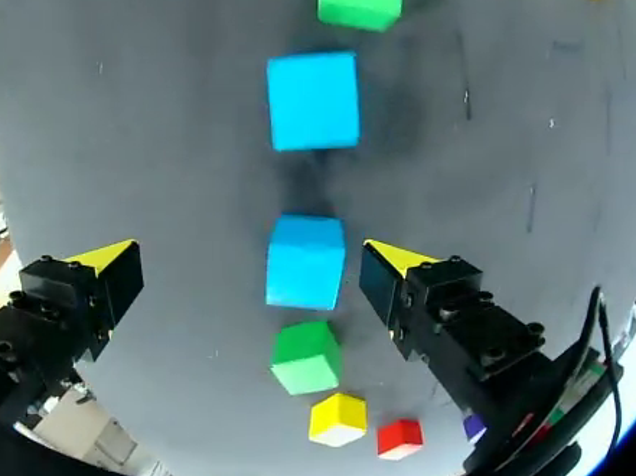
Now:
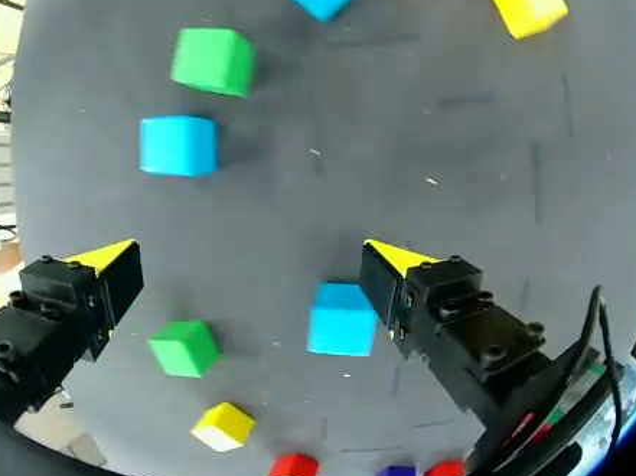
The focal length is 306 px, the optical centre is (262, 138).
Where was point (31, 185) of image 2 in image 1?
[23, 183]
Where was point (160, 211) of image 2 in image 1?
[258, 189]
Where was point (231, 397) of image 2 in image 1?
[344, 386]
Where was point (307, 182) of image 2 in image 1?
[454, 128]
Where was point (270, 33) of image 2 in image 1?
out of view
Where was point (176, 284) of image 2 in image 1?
hidden
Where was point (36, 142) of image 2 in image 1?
[24, 122]
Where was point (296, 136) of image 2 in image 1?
[441, 76]
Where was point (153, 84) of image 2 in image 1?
[228, 12]
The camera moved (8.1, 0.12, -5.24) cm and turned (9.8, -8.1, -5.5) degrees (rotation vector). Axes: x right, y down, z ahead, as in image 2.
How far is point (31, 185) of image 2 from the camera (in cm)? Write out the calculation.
Same point in image 1: (23, 183)
Lens distortion: too large to triangulate
Estimated depth ≈ 25.0 cm
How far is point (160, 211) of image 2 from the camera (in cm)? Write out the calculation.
Same point in image 1: (258, 189)
Lens distortion: small
Without the rotation = (258, 189) rotated by (-9.8, 8.1, 5.5) degrees = (295, 247)
Parallax in x = 295 - 160 = 135 px
Pixels from centre = 295 - 262 = 33 px
Depth = (focal length * move right - pixels from centre * move ahead) / parallax = (306 * 8.1 - 33 * (-5.24)) / 135 = (2478.6 - (-172.92)) / 135 = 2651.52 / 135 = 19.6 cm
